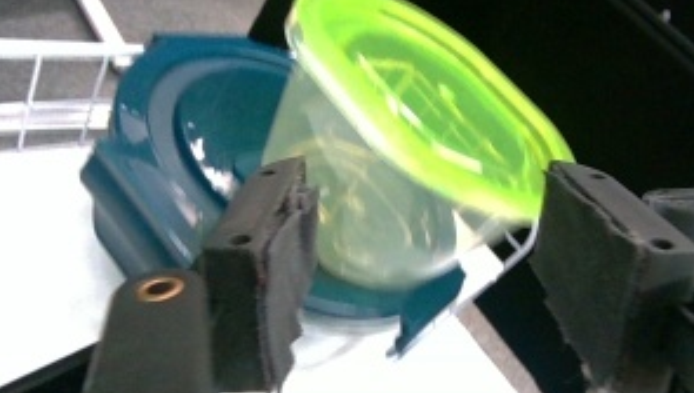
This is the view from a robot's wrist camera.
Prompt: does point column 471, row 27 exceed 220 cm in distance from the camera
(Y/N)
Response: N

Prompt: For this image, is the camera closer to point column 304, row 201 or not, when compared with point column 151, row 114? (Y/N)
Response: Y

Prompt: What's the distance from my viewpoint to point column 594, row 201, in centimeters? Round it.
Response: Point column 594, row 201 sits about 9 cm away.

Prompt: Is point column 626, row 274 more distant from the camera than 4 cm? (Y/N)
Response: Y

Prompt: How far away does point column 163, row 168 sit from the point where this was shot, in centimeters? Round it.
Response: 16 cm from the camera.

